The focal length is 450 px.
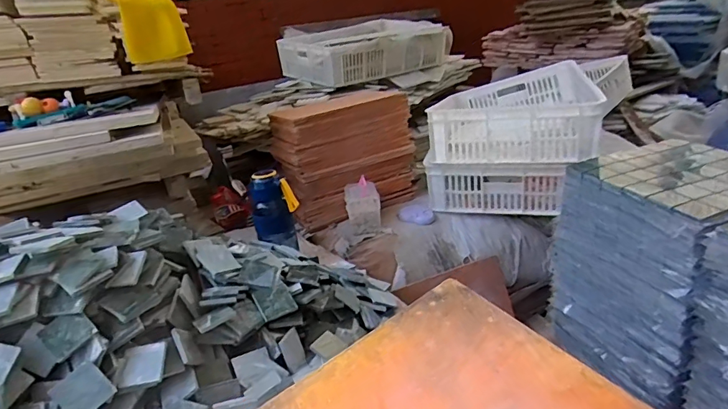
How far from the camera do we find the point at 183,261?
2.266 ft

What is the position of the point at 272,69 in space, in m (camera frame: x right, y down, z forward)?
(-0.535, -0.789, 2.641)

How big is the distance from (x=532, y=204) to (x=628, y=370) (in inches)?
17.61

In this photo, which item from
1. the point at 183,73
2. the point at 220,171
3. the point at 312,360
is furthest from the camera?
the point at 220,171

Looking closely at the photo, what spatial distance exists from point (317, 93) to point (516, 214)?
2.632 feet

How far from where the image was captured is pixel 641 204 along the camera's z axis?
2.945ft

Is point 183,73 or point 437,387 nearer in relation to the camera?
point 437,387

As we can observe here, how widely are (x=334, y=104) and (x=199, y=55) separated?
1366 millimetres

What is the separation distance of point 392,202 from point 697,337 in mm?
803

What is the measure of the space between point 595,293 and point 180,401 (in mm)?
914

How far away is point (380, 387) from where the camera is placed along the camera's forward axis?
39.7 centimetres

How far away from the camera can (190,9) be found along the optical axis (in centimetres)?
234.3

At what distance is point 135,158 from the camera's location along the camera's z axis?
1.002 m

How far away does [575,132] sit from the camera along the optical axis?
1.091 m

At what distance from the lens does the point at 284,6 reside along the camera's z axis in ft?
8.271

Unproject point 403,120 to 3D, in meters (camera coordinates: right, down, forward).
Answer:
(0.108, -0.229, 1.233)

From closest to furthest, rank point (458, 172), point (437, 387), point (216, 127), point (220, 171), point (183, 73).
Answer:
point (437, 387) → point (183, 73) → point (458, 172) → point (216, 127) → point (220, 171)

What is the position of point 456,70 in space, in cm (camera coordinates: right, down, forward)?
(39.7, -57.6, 194.6)

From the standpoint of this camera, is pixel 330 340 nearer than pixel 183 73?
Yes

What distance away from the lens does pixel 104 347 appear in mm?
533

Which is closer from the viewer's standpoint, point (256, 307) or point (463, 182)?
point (256, 307)

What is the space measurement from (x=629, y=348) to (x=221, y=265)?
89.7 centimetres

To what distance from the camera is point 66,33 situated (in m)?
0.922
